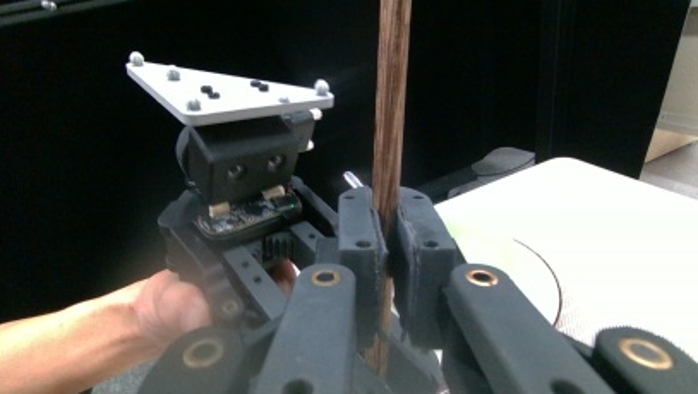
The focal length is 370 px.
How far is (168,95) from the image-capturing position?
145 millimetres

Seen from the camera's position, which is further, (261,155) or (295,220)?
(295,220)

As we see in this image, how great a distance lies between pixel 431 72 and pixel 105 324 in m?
1.45

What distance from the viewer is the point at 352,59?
1283mm

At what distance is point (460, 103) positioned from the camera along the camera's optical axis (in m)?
1.59

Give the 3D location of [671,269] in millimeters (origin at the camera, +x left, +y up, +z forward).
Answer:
(-302, -68, 348)

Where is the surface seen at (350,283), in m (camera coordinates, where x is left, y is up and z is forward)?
(0.000, -0.016, 0.069)

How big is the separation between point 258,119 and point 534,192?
1.477ft

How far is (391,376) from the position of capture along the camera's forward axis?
0.413ft

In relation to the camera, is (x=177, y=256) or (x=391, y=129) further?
(x=177, y=256)

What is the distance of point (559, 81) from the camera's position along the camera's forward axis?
135.9 centimetres

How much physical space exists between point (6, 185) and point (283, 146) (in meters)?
1.25

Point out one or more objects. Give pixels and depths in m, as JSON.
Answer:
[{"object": "chopstick", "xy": [393, 93], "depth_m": 0.087}]

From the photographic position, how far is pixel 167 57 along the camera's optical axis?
3.420 feet

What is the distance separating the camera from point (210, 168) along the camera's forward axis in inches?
5.82

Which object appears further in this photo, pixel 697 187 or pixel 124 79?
pixel 697 187

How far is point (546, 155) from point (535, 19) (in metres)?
0.53

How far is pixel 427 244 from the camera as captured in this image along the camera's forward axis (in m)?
0.08
